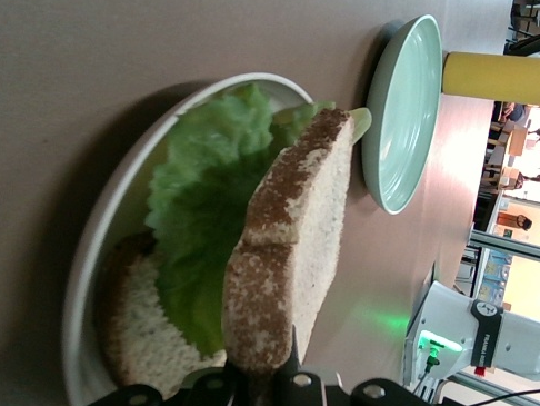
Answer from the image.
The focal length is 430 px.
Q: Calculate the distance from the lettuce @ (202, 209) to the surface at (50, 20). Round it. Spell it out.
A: nine centimetres
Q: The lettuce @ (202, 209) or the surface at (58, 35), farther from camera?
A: the lettuce @ (202, 209)
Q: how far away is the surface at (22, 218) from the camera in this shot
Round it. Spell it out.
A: fifteen centimetres
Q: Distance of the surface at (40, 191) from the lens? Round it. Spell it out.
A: fifteen centimetres
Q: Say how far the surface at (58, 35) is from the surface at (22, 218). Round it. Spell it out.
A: six centimetres
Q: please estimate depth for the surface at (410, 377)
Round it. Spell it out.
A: eighty-five centimetres
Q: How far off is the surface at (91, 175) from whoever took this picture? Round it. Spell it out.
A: seventeen centimetres
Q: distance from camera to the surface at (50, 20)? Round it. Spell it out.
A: fourteen centimetres
